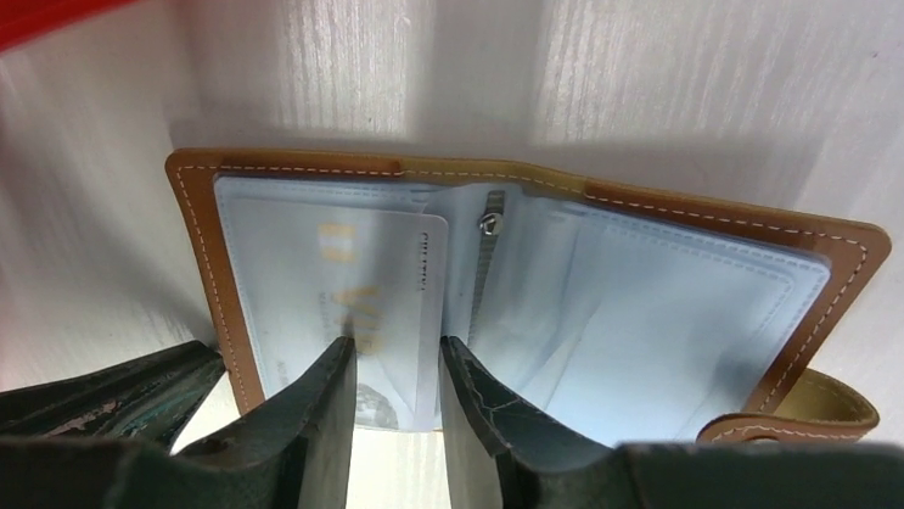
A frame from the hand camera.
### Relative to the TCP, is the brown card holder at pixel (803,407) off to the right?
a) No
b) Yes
b

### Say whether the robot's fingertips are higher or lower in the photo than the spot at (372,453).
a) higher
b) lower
a

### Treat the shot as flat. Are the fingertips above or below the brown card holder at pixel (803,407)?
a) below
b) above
b

